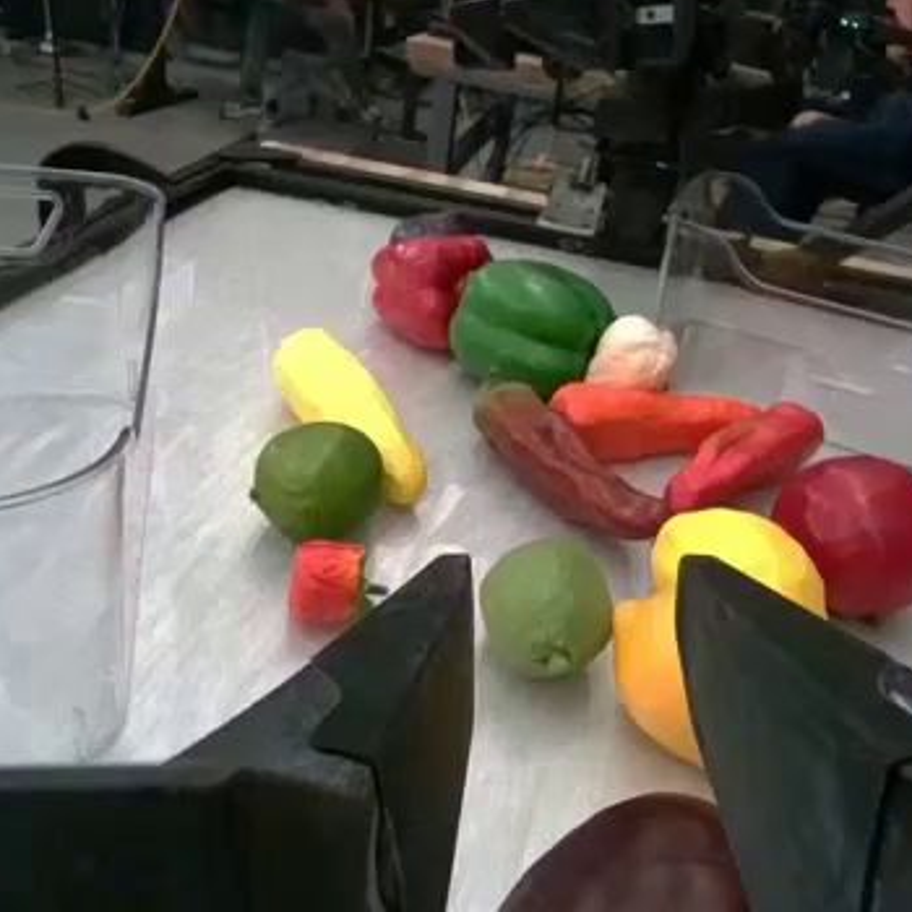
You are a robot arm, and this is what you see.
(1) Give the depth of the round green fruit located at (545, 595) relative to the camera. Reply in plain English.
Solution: The round green fruit located at (545, 595) has a depth from the camera of 29.4 cm.
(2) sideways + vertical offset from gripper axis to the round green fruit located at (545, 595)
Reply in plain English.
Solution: Aligning the claw with the round green fruit located at (545, 595) in the tool frame takes 0.6 cm right and 9.2 cm down.
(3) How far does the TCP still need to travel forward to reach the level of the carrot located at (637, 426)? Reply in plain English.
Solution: The remaining forward travel before the fingers are even with the carrot located at (637, 426) is 31.8 cm.
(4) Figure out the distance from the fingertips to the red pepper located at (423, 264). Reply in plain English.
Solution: The red pepper located at (423, 264) sits 41.5 cm from the gripper's fingertips.
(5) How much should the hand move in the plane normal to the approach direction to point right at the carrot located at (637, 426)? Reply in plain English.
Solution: To line the gripper up with the carrot located at (637, 426) in its own frame, it should move 6.1 cm right and 8.1 cm down.
